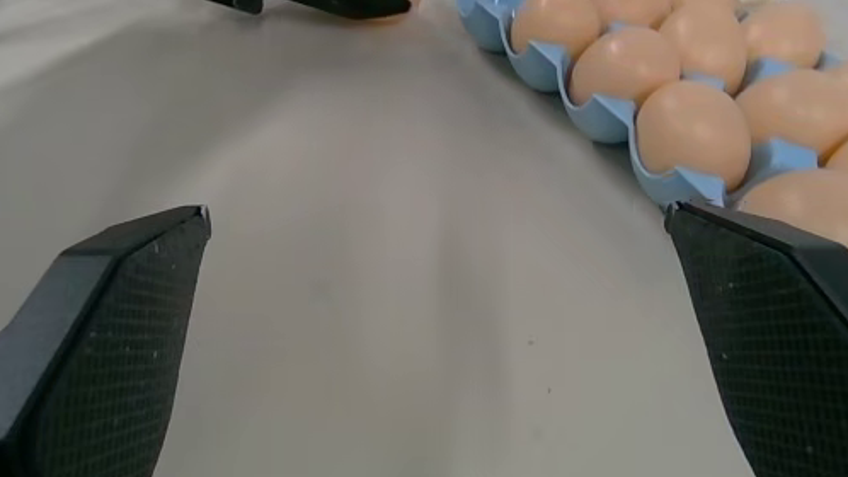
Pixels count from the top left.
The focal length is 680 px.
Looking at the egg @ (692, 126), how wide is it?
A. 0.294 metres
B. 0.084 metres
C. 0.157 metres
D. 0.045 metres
D

